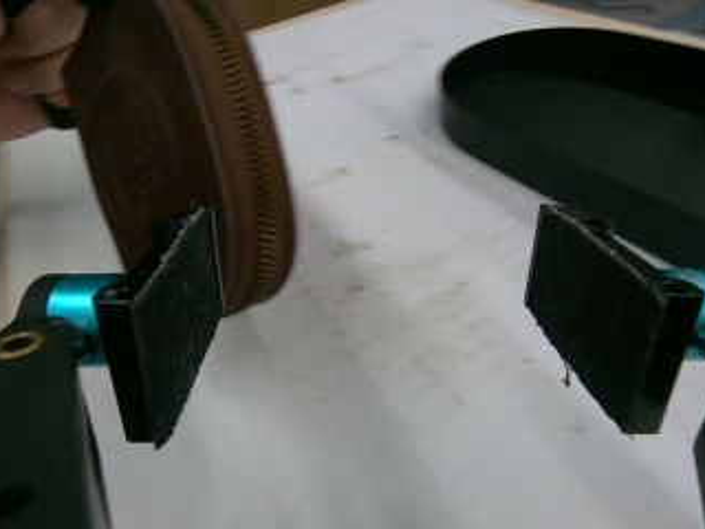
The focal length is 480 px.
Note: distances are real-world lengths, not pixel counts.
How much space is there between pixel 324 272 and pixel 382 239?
3.7cm

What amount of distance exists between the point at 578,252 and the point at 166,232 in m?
0.08

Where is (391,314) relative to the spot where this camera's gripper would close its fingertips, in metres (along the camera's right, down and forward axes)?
(0.012, 0.016, 0.107)

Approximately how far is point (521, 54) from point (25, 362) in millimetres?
396

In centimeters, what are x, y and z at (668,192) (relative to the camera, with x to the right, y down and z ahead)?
(16.6, -3.8, 25.6)

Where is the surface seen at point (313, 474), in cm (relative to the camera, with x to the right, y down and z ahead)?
(-1.4, 7.5, 16.9)

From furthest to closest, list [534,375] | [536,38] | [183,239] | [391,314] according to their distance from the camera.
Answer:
[536,38] → [391,314] → [534,375] → [183,239]

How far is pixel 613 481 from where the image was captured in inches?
6.17

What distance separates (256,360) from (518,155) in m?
0.18

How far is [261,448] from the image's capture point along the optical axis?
0.585 feet

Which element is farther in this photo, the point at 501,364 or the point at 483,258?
the point at 483,258

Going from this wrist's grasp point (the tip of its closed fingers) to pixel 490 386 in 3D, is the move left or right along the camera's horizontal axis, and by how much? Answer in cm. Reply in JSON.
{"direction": "right", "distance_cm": 4.8}

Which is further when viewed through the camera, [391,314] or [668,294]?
[391,314]

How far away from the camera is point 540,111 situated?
335 millimetres

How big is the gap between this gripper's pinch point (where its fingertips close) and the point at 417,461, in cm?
8.6

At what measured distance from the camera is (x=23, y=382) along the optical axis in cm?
6.0

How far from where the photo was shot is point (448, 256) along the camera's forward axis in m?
0.24

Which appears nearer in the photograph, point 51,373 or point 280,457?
point 51,373

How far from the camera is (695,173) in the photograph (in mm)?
265

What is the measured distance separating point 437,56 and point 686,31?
2.00 m

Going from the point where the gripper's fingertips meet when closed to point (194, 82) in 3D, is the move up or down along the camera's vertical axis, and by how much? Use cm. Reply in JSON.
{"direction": "up", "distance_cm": 5.3}

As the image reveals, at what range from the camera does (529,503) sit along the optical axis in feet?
0.51

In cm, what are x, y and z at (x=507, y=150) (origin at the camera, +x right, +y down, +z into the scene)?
(8.8, -6.4, 27.4)

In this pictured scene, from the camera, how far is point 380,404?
7.35 inches

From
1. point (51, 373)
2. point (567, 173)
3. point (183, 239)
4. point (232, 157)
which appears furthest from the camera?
point (567, 173)

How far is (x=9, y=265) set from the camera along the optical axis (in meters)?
0.28

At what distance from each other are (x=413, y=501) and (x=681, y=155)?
250 mm
